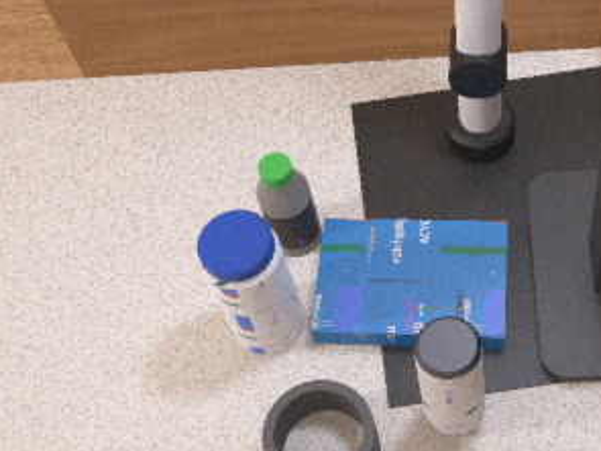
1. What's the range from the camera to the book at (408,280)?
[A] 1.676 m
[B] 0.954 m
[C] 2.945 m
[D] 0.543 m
B
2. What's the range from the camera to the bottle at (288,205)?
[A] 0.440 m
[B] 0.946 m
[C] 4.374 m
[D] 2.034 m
B
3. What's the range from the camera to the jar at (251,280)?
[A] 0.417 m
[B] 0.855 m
B
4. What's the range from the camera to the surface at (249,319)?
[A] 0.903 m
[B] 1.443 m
A
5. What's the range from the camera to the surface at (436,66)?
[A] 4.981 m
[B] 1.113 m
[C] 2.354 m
B
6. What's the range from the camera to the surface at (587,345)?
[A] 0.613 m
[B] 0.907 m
B
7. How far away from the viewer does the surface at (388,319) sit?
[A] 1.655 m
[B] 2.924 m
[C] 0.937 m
C
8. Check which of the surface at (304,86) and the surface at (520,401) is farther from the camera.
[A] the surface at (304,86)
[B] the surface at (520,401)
A
